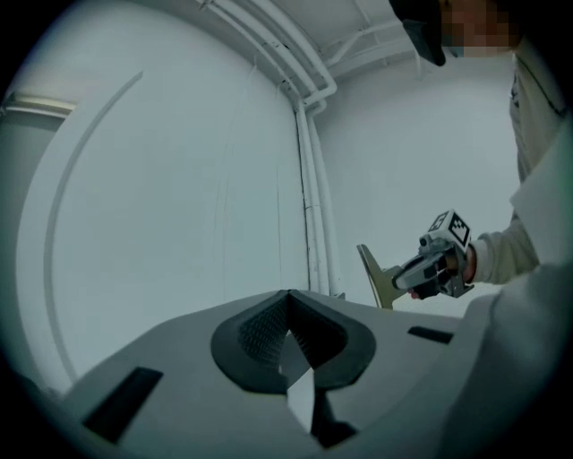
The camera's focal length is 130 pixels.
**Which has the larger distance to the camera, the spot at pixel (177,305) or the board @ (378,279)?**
the spot at pixel (177,305)

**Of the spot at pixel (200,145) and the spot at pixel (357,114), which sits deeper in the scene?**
the spot at pixel (357,114)

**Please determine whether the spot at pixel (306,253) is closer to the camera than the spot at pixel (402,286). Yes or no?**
no

